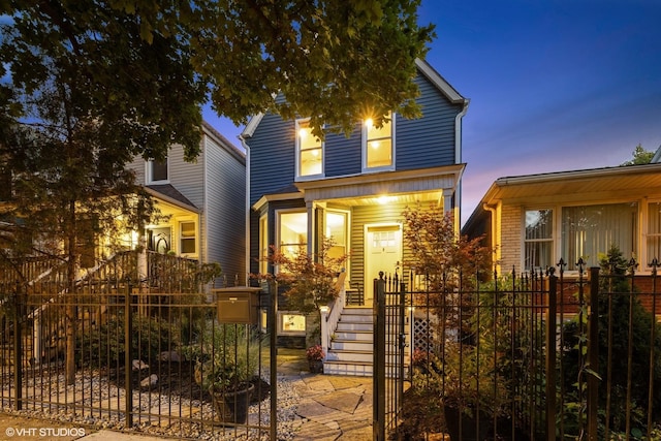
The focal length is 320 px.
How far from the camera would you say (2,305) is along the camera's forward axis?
4.68 metres

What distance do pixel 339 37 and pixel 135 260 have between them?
251 inches

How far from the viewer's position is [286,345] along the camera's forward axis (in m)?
9.75

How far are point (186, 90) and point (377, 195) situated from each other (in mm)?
5272

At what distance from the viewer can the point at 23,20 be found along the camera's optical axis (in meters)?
3.96

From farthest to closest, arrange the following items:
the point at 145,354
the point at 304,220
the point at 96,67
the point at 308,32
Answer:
the point at 304,220 > the point at 145,354 > the point at 96,67 > the point at 308,32

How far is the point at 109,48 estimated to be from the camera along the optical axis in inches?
164

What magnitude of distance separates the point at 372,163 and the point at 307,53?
21.7ft

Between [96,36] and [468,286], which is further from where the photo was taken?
[468,286]

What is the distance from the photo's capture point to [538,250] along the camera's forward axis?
8047 millimetres

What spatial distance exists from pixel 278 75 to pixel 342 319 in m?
5.59

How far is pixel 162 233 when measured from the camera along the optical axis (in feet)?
40.3

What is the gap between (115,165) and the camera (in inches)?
225

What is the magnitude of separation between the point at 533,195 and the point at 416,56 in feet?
18.3

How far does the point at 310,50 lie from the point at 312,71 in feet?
0.82

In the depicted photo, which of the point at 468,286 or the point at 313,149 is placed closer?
the point at 468,286

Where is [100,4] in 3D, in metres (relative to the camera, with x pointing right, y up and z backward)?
(-2.96, 2.78, -4.13)

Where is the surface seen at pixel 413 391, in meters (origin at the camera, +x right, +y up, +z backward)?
(1.01, -2.09, -3.91)

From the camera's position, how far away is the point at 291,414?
4.28 m

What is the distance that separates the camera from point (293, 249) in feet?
34.6

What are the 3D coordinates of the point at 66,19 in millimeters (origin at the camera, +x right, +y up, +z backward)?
(-3470, 2648, -4223)

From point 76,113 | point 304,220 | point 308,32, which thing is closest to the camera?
point 308,32

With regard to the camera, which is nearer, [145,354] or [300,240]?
[145,354]
